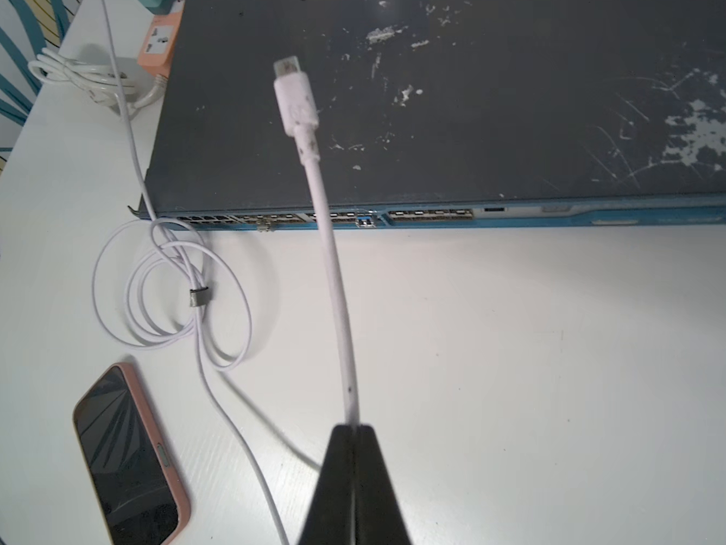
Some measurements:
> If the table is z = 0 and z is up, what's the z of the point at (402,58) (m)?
0.044
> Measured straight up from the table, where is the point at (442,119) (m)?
0.044
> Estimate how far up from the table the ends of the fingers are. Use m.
0.174
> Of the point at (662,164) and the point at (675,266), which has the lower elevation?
point at (675,266)
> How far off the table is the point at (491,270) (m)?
0.000
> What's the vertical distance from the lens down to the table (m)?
0.273
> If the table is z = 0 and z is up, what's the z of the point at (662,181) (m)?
0.044
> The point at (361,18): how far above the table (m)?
0.044
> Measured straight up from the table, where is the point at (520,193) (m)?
0.044
